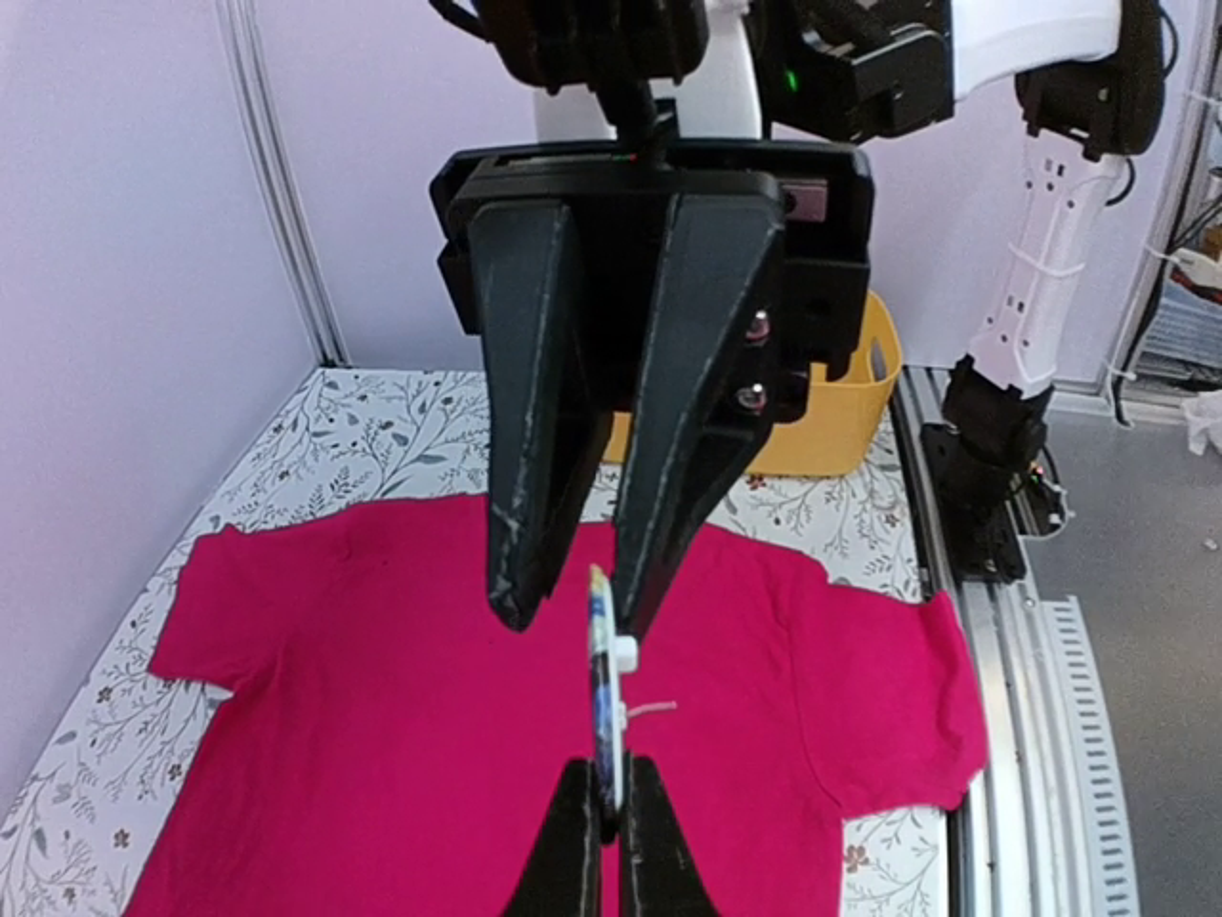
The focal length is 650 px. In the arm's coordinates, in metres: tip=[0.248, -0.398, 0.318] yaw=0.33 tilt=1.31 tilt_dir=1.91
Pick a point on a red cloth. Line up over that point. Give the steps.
Red cloth: pixel (375, 772)
Where the gripper would land: below the picture
Gap right in the picture ≈ -0.178 m
Gap up in the picture ≈ 0.118 m
Picture right, in the arm's axes = (cos(yaw), sin(yaw)) = (cos(0.33), sin(0.33)) = (0.946, 0.324)
Picture up, in the arm's axes = (-sin(yaw), cos(yaw)) = (-0.324, 0.946)
Move = gap right × picture right + gap up × picture up = -0.178 × (0.946, 0.324) + 0.118 × (-0.324, 0.946) = (-0.207, 0.054) m
Target = tip + move = (0.248, -0.398) + (-0.207, 0.054) = (0.041, -0.344) m
Distance to move = √((-0.207)² + 0.054²) = 0.214 m
Lined up before moving (within 0.02 m)? 0.214 ≥ 0.02, so no
